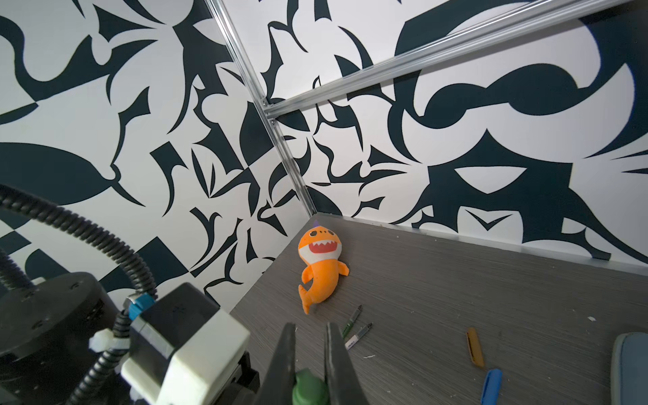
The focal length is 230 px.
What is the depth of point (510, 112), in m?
0.396
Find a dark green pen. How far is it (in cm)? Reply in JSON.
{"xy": [356, 314], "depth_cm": 51.8}
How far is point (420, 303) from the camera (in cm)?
48.5
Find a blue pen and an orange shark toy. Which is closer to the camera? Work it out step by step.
Blue pen: at (493, 377), depth ≈ 34.5 cm
Orange shark toy: at (320, 245), depth ≈ 61.8 cm
Depths: 34.5 < 61.8
Answer: blue pen
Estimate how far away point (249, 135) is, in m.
0.766
